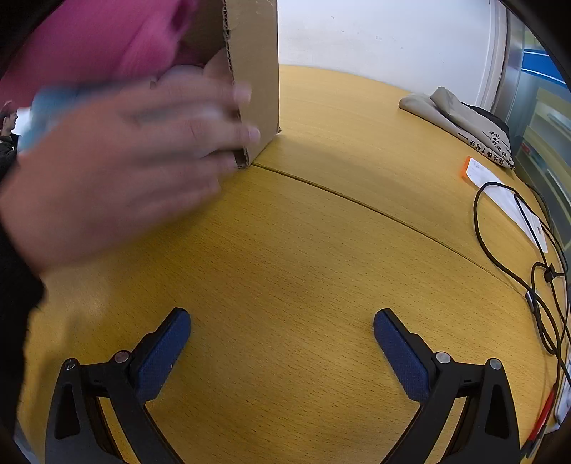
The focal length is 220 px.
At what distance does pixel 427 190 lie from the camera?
20.1cm

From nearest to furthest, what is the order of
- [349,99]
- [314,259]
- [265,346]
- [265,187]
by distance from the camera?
[265,346] < [314,259] < [265,187] < [349,99]

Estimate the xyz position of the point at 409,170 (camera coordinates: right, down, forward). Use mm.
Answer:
(153, -92, 221)

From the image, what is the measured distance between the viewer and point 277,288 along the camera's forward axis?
0.454 ft

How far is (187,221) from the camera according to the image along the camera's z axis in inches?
6.84

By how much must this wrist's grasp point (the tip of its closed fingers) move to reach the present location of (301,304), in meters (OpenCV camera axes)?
(0.010, -0.001, 0.002)

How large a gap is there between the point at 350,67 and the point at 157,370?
38.98 inches

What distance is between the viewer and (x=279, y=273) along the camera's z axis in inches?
5.67

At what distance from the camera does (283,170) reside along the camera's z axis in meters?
0.21

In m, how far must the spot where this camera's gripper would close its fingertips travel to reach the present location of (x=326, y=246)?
0.06

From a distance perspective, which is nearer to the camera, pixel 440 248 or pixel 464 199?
pixel 440 248

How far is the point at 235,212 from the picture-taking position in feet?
0.58

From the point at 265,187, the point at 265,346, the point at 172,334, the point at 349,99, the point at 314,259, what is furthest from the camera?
the point at 349,99

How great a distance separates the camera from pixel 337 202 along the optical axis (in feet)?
0.60

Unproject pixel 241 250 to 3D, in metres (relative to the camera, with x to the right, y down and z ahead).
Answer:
(-0.030, 0.003, 0.156)

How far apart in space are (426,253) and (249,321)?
146 millimetres

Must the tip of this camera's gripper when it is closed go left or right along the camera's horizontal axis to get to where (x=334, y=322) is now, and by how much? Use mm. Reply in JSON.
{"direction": "right", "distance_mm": 31}

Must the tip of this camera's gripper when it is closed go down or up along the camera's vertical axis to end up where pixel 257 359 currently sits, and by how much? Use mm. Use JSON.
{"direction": "down", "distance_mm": 27}

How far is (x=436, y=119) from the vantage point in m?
0.32

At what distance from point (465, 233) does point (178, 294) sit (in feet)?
0.87

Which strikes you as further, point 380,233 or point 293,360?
point 380,233

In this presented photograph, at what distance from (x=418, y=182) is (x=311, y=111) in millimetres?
210

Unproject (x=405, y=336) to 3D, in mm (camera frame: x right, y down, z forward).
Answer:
(56, 41, 82)

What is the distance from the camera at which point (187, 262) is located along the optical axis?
0.494ft

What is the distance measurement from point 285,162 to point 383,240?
0.409 feet

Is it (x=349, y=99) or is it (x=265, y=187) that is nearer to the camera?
(x=265, y=187)

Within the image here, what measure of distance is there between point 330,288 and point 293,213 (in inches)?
2.70
